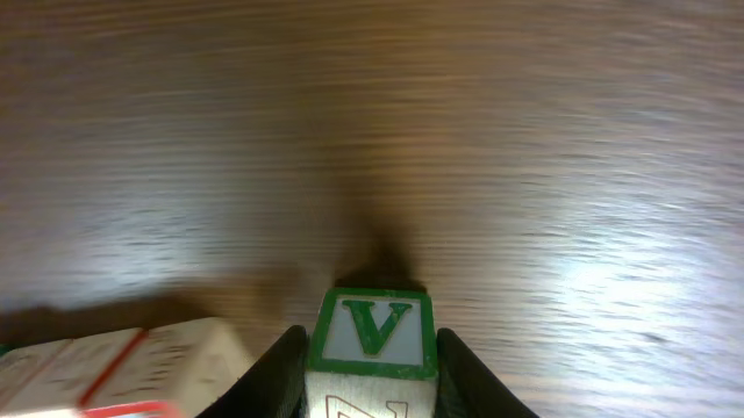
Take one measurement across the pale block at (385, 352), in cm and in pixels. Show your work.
Real span ≈ 2.8 cm
Endpoints: (309, 352), (435, 352)
Apparent span = 435 - 309 = 126 px
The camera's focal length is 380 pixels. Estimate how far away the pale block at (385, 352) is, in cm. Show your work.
Distance from the camera = focal length × real span / apparent span = 380 × 2.8 / 126 = 8.4 cm
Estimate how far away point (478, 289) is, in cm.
10.3
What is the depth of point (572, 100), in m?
0.08
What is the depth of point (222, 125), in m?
0.09
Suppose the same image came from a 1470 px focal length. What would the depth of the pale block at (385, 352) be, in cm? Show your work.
Distance from the camera = focal length × real span / apparent span = 1470 × 2.8 / 126 = 32.7 cm
